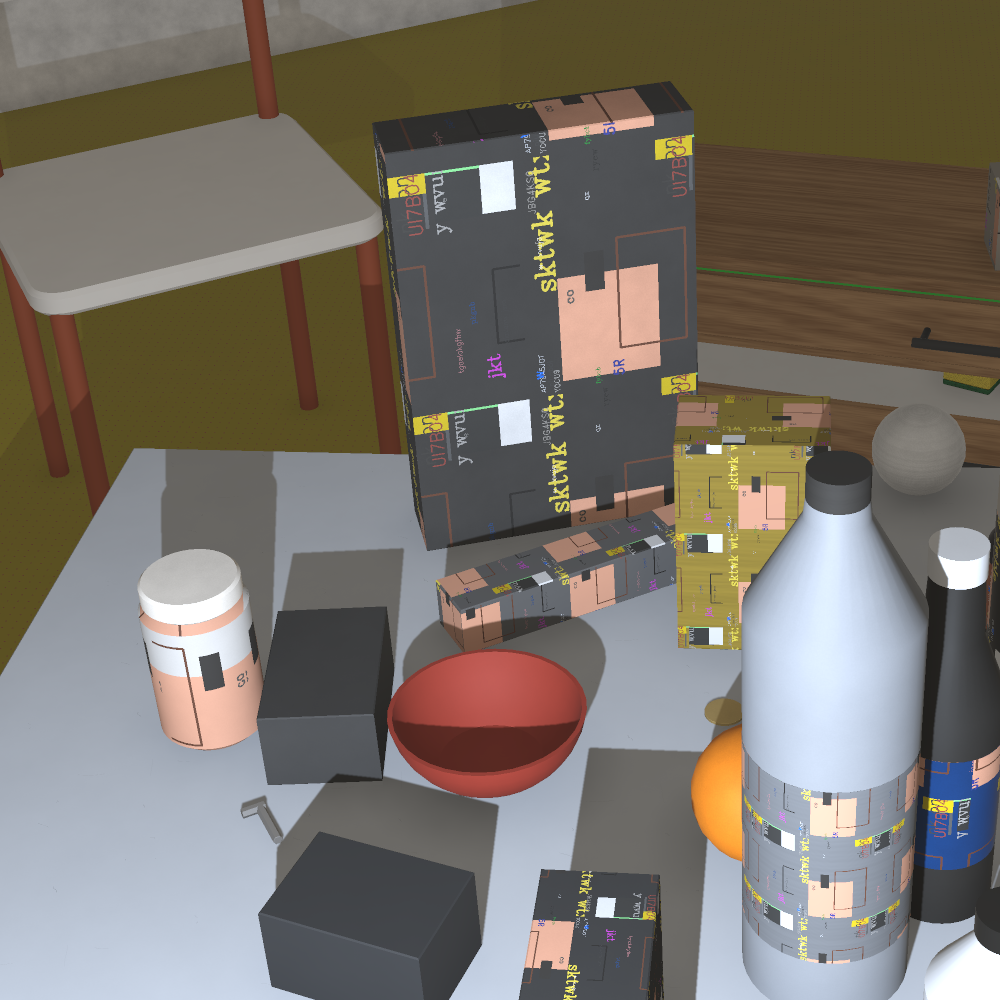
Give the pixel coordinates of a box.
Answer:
(541, 306)

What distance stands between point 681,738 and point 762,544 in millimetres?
133

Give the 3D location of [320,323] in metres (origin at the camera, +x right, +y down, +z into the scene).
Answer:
(-0.289, -0.284, 3.144)

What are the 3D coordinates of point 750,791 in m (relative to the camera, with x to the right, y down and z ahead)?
(0.125, 0.145, 0.971)

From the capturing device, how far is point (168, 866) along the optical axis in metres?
1.148

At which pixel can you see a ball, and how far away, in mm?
[918, 449], 1382 mm

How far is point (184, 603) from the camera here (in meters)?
1.173

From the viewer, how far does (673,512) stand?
1360mm

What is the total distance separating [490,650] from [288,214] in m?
1.268

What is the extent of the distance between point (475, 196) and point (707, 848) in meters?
0.444

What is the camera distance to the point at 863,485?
0.877 m

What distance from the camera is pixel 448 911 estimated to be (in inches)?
40.29

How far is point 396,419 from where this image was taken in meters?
2.524

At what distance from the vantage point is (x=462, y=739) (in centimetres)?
122.0

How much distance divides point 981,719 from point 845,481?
7.52 inches

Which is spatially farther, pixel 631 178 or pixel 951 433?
pixel 951 433

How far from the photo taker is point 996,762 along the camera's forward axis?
3.342 feet

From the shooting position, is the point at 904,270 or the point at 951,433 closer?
the point at 951,433

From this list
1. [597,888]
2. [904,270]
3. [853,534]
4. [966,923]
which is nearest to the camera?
[853,534]
